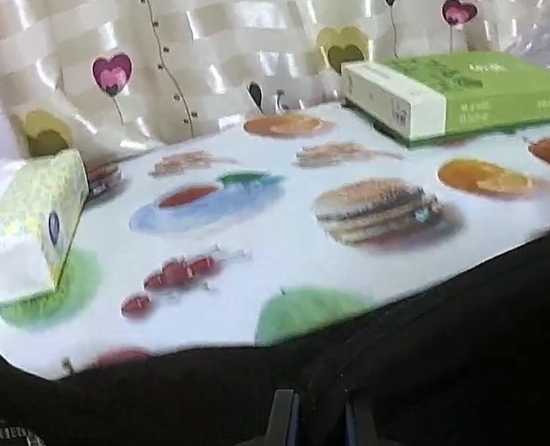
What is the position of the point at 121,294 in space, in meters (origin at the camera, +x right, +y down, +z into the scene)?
(-0.099, 0.043, 0.281)

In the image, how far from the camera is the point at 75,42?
0.419 meters

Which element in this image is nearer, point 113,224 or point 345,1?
point 113,224

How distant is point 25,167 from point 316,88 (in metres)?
0.339

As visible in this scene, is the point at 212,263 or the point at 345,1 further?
the point at 345,1

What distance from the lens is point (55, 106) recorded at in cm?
35.4

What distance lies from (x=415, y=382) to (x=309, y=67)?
18.32 inches

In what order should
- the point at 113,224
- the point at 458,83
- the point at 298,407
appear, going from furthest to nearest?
the point at 458,83 > the point at 113,224 > the point at 298,407

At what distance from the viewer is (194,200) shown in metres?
0.365

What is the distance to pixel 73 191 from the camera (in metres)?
0.350

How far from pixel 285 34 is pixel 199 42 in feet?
0.346

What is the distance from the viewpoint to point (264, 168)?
0.397 meters

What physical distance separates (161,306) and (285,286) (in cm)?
7.5

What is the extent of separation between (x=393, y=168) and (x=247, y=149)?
0.456 ft

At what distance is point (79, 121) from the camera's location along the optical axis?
375 millimetres

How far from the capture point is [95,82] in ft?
1.522

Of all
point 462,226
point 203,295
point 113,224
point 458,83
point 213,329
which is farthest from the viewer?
point 458,83

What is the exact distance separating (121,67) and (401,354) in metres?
0.463

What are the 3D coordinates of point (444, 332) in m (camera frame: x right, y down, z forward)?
(0.049, 0.031, 0.124)

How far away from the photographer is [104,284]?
292 mm

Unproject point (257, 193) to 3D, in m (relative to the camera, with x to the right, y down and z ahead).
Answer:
(-0.014, -0.023, 0.362)

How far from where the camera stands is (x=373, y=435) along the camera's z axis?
88mm
